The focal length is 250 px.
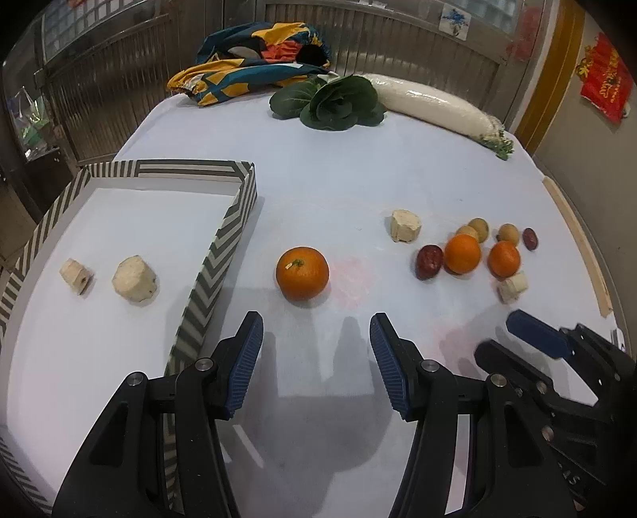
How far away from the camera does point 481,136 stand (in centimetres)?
34.2

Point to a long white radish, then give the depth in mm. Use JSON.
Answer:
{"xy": [430, 102], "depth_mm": 321}

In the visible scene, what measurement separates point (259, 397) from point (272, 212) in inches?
5.48

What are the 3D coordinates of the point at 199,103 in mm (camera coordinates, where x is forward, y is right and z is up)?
(316, -194, 262)

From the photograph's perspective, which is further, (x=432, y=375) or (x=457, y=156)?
(x=457, y=156)

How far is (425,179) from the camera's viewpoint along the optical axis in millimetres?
249

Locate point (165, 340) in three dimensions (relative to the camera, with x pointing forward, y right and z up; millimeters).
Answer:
(128, -94, -50)

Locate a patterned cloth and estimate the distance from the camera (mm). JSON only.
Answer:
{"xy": [255, 60], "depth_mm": 316}

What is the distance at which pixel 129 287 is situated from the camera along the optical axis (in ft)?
0.408

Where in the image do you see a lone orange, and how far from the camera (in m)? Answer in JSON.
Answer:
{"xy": [303, 273], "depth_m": 0.137}

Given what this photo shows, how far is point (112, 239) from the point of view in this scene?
164 mm

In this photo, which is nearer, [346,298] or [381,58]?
[346,298]

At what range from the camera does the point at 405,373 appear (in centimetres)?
7.5

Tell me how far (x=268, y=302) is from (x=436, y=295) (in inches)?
4.81

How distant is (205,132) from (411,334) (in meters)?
0.330

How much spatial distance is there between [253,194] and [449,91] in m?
0.628

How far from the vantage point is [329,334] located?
145 mm

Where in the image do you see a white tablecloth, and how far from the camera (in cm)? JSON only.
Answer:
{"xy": [358, 171], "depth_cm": 24.0}

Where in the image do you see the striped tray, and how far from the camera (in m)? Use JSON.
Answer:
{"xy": [223, 239], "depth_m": 0.145}

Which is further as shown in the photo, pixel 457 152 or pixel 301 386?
pixel 457 152

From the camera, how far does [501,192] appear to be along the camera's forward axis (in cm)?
26.9

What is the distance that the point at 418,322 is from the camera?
15.4cm
